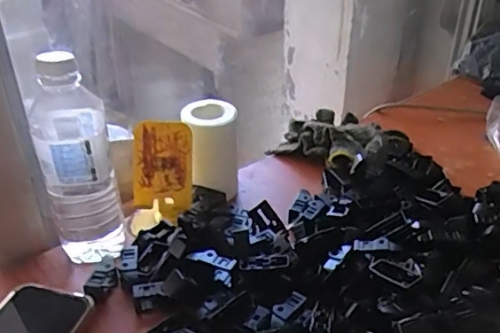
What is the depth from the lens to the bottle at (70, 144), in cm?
52.6
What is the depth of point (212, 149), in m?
0.623
